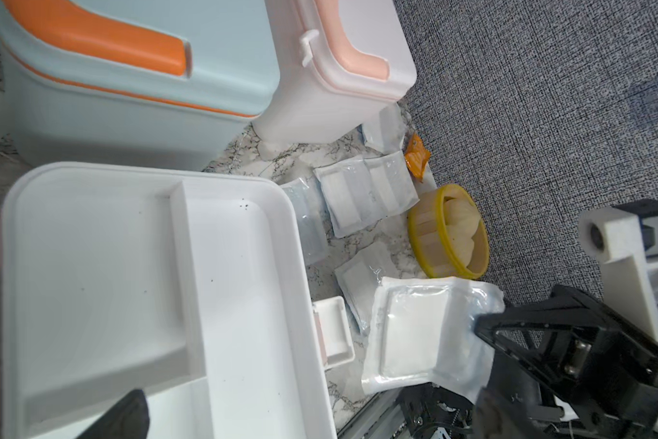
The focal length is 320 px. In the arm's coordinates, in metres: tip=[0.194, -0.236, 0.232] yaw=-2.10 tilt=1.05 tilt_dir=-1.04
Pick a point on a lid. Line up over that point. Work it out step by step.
Lid: pixel (127, 9)
Going straight down, the gripper lands at: (179, 387)
Gap right in the image ≈ -0.064 m
Gap up in the image ≈ 0.167 m
Image right, in the arm's axes = (cos(yaw), sin(yaw)) = (cos(-2.10), sin(-2.10)) = (-0.505, -0.863)
Image up, in the arm's axes = (-sin(yaw), cos(yaw)) = (0.863, -0.505)
Move = gap right × image right + gap up × image up = -0.064 × (-0.505, -0.863) + 0.167 × (0.863, -0.505) = (0.176, -0.029) m
Goal = tip + move = (0.194, -0.236) + (0.176, -0.029) = (0.370, -0.265) m
Length of the move = √(0.176² + (-0.029)²) = 0.178 m
Lined up before the move (within 0.02 m)? 0.178 ≥ 0.02, so no
